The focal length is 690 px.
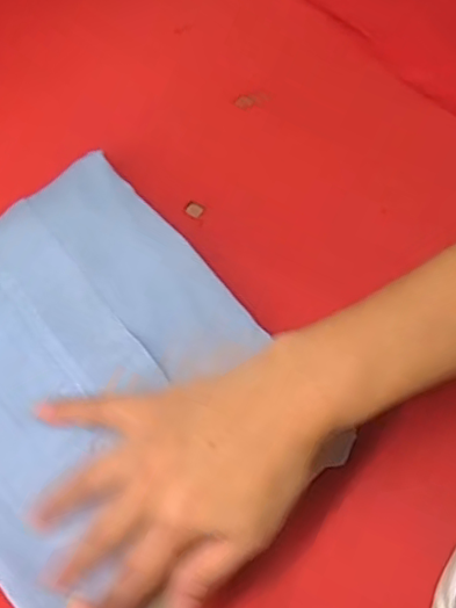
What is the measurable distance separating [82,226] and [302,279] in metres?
0.143

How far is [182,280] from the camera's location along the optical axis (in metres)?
0.408

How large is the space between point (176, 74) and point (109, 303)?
22.6 cm

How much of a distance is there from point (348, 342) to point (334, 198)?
0.178 meters

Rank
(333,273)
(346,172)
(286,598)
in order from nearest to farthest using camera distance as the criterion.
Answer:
(286,598), (333,273), (346,172)

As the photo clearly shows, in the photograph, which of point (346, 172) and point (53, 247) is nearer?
point (53, 247)

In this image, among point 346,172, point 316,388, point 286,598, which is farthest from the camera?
point 346,172

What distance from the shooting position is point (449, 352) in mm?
333

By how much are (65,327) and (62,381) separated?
30 mm

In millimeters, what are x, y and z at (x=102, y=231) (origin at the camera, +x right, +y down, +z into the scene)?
(-76, -45, 411)

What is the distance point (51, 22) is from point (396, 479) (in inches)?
16.89

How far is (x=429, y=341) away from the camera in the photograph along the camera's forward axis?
0.332 metres

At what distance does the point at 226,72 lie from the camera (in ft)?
1.730

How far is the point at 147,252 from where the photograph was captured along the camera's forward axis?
1.344 ft

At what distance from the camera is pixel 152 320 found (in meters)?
0.394

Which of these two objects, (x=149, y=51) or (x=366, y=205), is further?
(x=149, y=51)

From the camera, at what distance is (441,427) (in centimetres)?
42.1

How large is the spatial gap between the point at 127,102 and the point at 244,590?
34.3 centimetres

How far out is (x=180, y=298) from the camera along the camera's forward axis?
40.1 centimetres

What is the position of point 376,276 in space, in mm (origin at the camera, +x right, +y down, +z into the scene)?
(93, -18, 439)

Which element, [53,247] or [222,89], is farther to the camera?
[222,89]

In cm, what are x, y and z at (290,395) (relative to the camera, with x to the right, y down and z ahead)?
(2.9, 4.2, 32.8)

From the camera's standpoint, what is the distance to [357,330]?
0.335 m
